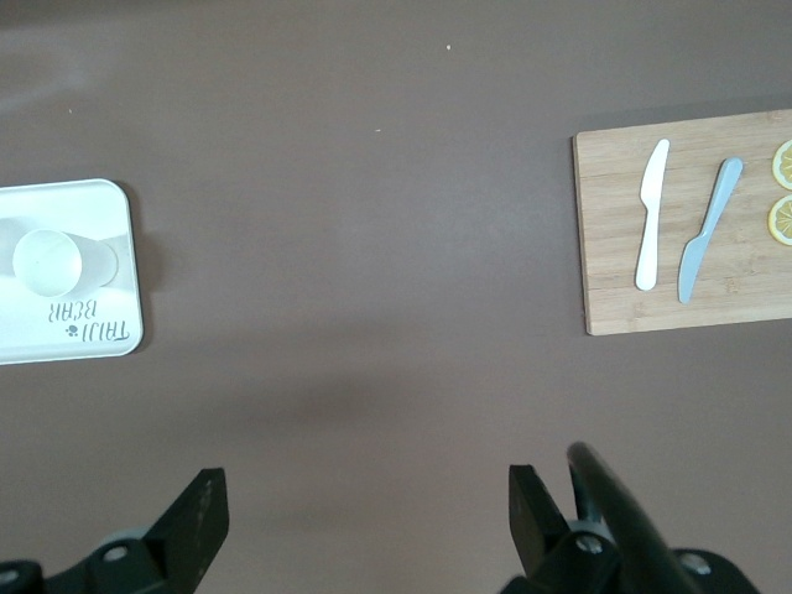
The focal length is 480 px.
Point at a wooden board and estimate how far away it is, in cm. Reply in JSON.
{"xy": [744, 285], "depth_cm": 55.6}
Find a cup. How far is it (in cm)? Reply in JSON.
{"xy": [56, 262], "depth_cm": 56.8}
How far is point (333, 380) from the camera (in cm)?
59.7
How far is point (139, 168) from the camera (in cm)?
58.9
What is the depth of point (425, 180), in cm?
57.5
